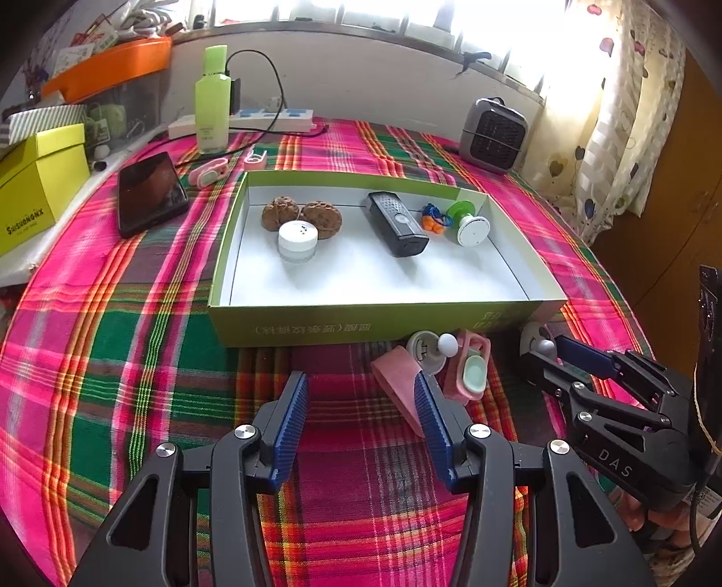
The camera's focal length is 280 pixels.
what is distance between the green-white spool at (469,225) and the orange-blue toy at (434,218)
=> 3.2 cm
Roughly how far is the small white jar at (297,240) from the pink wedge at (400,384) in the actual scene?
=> 11.0 cm
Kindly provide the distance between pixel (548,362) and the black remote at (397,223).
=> 14.3 cm
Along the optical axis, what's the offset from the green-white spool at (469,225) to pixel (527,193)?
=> 20.0 cm
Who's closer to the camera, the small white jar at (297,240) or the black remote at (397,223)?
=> The small white jar
